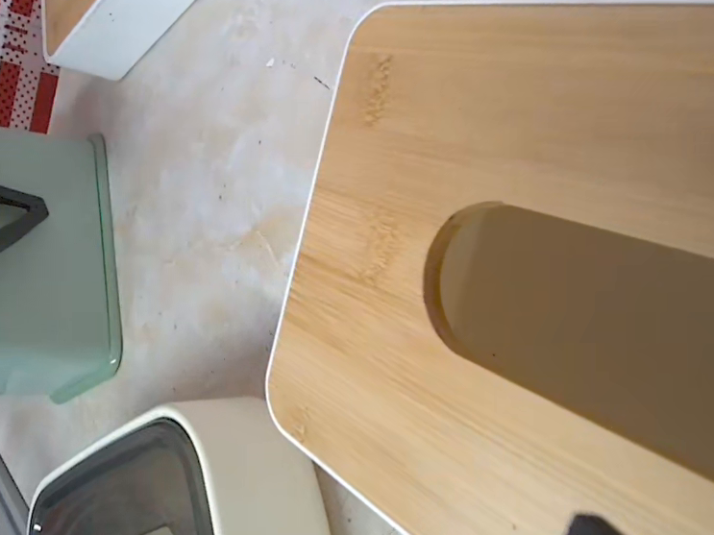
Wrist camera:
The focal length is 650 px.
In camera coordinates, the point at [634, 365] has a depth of 150 mm.
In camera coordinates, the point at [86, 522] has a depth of 341 mm.
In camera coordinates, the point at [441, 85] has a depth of 179 mm.
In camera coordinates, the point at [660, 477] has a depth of 143 mm.
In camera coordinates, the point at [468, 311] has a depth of 178 mm.
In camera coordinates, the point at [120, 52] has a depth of 457 mm.
